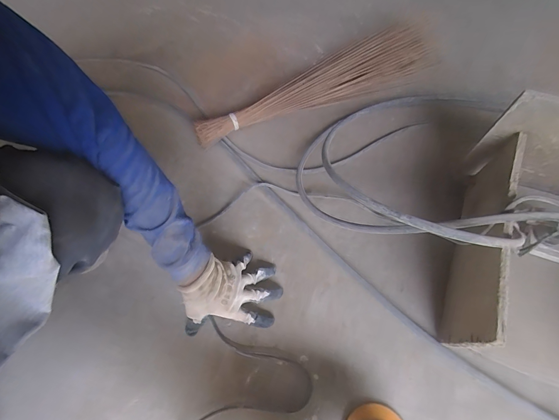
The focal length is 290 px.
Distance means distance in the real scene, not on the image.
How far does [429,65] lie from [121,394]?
982 mm

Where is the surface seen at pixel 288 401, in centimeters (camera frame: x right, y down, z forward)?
(1.4, 29.4, 44.7)

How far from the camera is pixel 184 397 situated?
461mm

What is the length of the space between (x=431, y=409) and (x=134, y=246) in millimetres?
582

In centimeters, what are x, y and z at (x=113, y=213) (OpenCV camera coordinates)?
(-17.3, 0.4, 30.4)

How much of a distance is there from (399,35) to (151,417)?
3.146 feet

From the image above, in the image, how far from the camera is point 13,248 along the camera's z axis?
23.0 cm

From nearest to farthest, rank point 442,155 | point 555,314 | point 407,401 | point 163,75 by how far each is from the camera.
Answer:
1. point 407,401
2. point 555,314
3. point 442,155
4. point 163,75

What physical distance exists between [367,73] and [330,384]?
720mm

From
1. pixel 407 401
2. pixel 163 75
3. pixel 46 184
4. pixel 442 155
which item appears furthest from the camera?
pixel 163 75

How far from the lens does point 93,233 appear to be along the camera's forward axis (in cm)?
27.8

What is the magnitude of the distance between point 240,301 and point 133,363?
0.209 m

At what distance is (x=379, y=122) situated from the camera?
70.8 centimetres

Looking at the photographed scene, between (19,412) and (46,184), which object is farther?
(19,412)

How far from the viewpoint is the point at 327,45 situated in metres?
0.861

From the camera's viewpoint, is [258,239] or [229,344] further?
[258,239]

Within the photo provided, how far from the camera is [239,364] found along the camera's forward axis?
47.6 cm

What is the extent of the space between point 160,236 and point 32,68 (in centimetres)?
21.3

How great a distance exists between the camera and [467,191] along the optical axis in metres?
0.572

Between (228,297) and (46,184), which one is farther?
(228,297)

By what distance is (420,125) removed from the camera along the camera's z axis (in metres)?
0.690

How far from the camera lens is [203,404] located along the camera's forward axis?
1.485 feet

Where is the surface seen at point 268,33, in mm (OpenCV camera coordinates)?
(-35, -584, 966)
